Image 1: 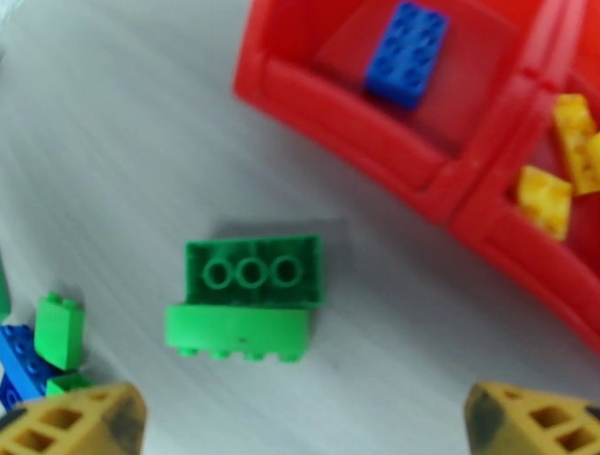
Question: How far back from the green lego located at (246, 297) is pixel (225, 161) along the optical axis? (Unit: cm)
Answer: approx. 3.1 cm

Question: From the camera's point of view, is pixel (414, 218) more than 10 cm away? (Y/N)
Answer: Y

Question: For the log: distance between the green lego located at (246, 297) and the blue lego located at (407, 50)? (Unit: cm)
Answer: approx. 15.2 cm

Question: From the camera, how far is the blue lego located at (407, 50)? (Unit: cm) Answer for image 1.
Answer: approx. 17.6 cm

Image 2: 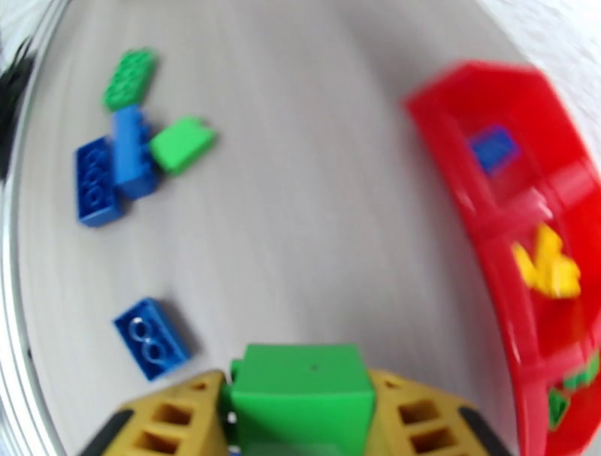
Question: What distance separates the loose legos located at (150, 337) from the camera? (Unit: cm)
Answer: approx. 16.9 cm

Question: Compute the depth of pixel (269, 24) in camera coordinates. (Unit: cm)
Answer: approx. 27.2 cm

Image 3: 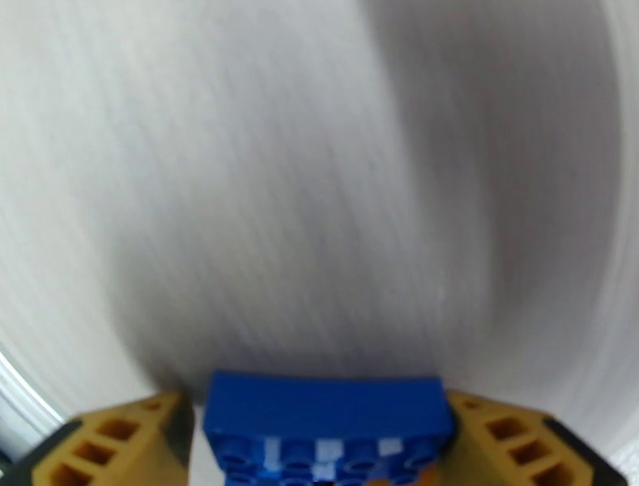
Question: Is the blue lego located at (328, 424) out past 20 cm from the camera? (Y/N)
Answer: N

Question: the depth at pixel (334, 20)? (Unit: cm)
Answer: approx. 4.7 cm

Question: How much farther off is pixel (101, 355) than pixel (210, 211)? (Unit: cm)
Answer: approx. 2.4 cm

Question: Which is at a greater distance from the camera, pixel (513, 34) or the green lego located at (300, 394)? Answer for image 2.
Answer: pixel (513, 34)

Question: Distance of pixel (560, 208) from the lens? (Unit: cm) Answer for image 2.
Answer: approx. 16.0 cm

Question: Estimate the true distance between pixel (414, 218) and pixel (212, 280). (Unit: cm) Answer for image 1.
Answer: approx. 10.4 cm

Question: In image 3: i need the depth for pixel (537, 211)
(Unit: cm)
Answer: approx. 6.5 cm

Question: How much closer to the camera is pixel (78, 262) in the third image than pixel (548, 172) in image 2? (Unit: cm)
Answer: 18.2 cm

